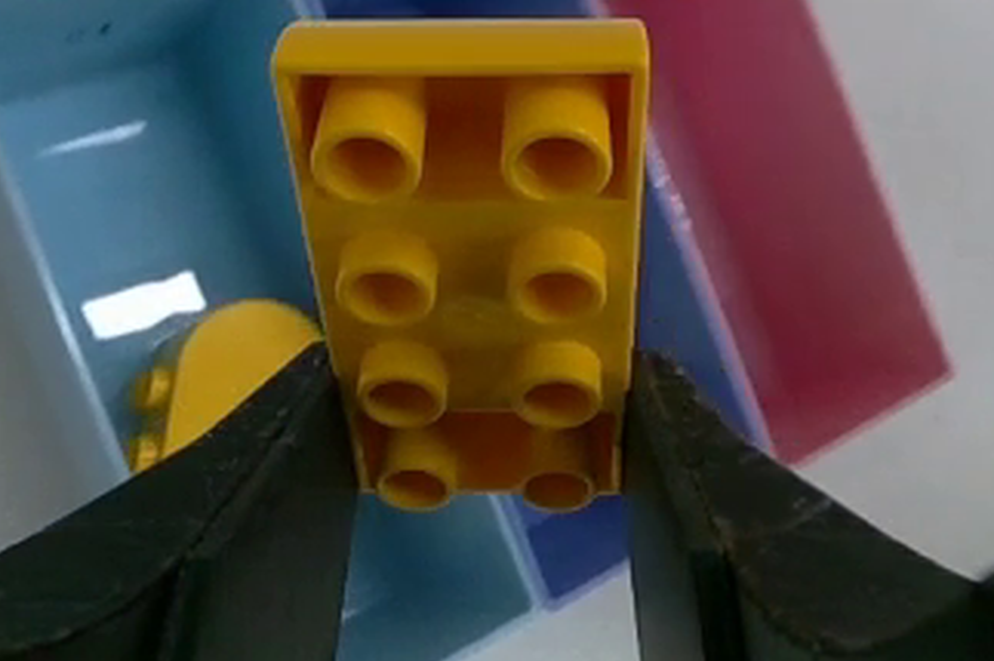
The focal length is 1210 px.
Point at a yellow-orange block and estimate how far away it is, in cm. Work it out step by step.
Location: (466, 149)
Edges: (312, 265), (635, 265)
Apparent size = 635 - 312 = 323 px
True size ~ 3.1 cm
Distance = focal length * true size / apparent size = 1210 * 3.1 / 323 = 11.6 cm
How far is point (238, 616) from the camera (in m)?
0.089
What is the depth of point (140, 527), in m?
0.089
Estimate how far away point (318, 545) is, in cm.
12.0
